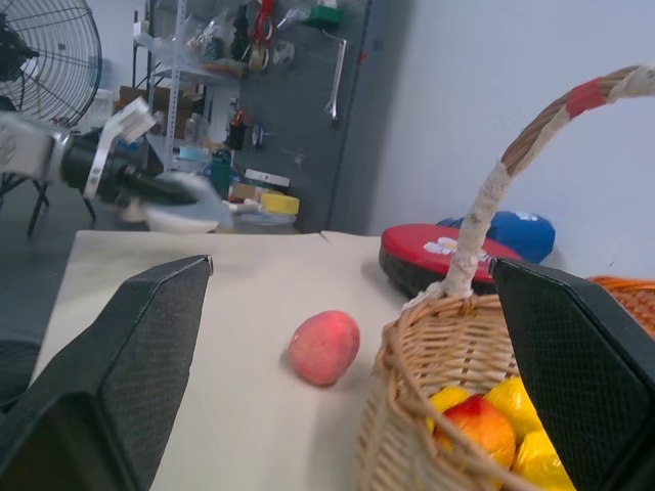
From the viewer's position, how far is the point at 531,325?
0.275 ft

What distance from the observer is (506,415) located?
0.28m

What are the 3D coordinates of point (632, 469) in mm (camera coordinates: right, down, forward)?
(46, 34, 60)

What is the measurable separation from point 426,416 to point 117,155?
15.22 inches

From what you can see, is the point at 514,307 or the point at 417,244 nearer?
the point at 514,307

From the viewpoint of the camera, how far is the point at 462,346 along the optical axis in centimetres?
30.9

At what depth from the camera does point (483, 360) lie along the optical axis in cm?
31.4

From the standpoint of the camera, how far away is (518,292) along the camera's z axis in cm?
9.0

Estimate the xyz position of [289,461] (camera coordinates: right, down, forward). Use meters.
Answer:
(-0.023, 0.147, 0.272)

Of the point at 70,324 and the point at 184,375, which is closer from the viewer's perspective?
the point at 184,375

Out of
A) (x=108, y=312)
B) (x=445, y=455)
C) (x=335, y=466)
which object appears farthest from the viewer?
(x=335, y=466)

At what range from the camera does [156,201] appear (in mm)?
428

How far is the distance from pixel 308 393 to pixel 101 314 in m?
0.30

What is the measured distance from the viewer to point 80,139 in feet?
1.35

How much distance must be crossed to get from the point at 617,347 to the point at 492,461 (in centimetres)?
11.4

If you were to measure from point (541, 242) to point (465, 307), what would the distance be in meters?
0.51

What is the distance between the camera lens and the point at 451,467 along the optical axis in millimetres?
158

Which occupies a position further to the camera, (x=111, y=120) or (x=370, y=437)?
(x=111, y=120)

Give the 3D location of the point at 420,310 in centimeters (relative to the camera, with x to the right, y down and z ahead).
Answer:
(6.4, 4.4, 26.7)

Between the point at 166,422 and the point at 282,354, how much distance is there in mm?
328

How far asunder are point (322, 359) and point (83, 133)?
0.34 m

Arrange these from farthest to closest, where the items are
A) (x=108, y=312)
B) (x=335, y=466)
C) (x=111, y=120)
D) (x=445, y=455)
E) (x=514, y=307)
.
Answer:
(x=111, y=120), (x=335, y=466), (x=445, y=455), (x=514, y=307), (x=108, y=312)

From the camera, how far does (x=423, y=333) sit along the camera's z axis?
28.7cm
